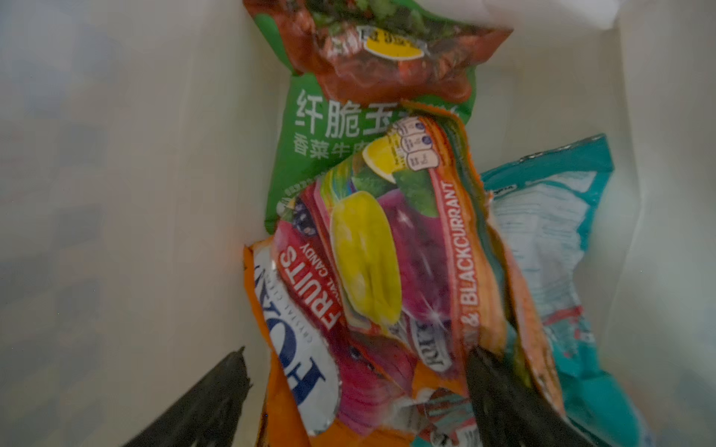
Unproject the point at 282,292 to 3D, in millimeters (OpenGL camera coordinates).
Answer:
(-33, -29, -112)

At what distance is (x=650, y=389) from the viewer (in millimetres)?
100

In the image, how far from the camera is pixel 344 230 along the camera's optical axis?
0.324 ft

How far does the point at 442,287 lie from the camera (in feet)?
0.26

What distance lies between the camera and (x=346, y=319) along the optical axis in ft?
0.34

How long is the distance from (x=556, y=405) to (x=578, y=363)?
0.04 m

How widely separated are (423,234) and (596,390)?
0.08 metres

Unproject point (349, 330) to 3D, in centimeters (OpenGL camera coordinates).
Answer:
(-0.3, -4.3, -10.6)

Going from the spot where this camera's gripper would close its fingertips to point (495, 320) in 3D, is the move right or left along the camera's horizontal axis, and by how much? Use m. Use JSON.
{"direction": "right", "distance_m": 0.041}

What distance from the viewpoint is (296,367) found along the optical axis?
104 mm

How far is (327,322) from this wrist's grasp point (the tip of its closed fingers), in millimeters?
21

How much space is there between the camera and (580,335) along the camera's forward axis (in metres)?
0.09

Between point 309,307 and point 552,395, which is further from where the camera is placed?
point 309,307

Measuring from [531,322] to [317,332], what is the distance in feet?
0.26

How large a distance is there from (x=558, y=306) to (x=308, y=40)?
0.480 ft

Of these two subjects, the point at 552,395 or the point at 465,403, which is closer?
the point at 552,395

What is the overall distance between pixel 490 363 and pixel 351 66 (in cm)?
11.3

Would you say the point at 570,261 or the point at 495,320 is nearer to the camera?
the point at 495,320

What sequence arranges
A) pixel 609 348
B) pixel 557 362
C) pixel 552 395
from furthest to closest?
pixel 609 348, pixel 557 362, pixel 552 395

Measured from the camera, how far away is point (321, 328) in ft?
0.35

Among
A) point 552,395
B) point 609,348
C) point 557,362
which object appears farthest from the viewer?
point 609,348

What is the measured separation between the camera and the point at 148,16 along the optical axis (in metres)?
0.07

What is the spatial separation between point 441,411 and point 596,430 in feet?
0.19

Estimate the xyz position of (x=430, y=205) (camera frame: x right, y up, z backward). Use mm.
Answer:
(26, 5, -87)

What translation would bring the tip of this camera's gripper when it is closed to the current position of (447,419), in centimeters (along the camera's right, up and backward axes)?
(4.4, -3.9, -2.7)

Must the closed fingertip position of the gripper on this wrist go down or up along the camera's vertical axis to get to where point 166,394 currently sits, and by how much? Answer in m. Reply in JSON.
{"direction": "down", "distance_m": 0.029}

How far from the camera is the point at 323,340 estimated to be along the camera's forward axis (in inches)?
4.22
